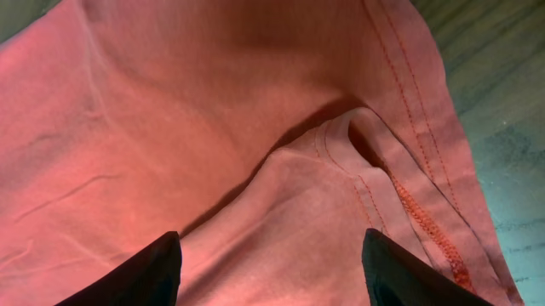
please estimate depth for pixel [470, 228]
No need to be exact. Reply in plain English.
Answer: Approximately 14 centimetres.
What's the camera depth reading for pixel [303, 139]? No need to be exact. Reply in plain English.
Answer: Estimated at 14 centimetres.
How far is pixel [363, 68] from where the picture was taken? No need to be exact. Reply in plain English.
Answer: Its depth is about 12 centimetres.
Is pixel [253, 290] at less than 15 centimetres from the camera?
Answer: No.
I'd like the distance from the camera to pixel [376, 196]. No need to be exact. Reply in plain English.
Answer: Depth: 15 centimetres.
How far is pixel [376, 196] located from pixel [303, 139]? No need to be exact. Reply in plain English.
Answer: Roughly 5 centimetres in a straight line.
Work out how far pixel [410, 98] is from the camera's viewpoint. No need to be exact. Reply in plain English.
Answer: It's roughly 12 centimetres from the lens.
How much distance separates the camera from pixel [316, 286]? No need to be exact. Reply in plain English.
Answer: I'd estimate 18 centimetres.
